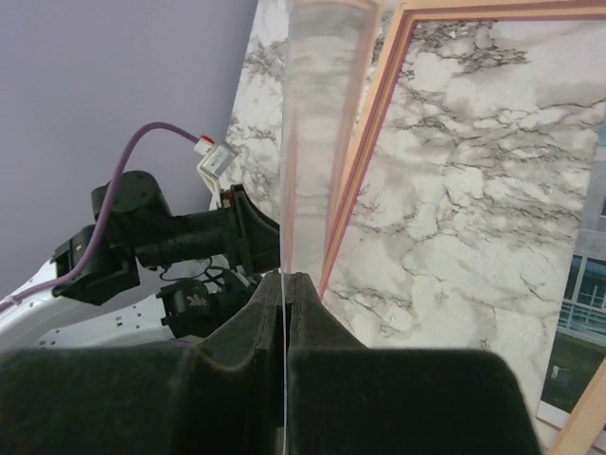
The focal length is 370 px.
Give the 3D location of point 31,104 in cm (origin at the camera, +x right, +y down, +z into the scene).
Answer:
(-45.9, -20.9, 61.6)

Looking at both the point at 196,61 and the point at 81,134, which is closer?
the point at 81,134

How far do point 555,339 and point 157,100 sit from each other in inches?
28.93

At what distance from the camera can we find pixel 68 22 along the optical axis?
60.4 centimetres

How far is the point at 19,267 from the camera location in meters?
0.69

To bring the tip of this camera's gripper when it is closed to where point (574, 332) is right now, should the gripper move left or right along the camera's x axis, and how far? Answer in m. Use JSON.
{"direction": "right", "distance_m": 0.218}

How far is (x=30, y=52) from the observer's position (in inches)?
23.29

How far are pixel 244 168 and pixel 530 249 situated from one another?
1.693 feet

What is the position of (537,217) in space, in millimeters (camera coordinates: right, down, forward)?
(200, -10, 318)

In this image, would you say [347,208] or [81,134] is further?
[81,134]

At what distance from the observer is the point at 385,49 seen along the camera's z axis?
0.45 meters

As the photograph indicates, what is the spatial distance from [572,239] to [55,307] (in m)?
0.53

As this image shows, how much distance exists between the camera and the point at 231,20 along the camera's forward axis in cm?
74.3

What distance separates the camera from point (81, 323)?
0.54 metres

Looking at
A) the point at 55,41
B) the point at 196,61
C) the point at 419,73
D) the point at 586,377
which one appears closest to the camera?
the point at 586,377

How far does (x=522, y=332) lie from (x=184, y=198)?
0.71 metres

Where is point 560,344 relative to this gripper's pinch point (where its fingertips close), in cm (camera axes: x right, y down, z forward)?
(21.2, 7.3, 14.8)

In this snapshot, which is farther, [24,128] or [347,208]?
[24,128]

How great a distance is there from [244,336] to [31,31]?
28.99 inches

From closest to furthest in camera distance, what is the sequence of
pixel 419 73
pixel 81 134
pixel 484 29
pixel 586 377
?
pixel 586 377
pixel 484 29
pixel 419 73
pixel 81 134

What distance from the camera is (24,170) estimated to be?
0.64m

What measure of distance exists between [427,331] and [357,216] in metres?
0.16

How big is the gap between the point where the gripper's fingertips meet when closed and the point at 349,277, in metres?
0.34

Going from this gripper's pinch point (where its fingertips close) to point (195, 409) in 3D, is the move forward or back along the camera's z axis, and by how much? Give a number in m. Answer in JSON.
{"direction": "back", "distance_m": 0.113}

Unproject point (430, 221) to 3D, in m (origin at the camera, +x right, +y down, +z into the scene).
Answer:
(0.134, -0.009, 0.398)

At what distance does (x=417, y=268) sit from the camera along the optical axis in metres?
0.41

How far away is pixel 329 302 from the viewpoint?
1.675ft
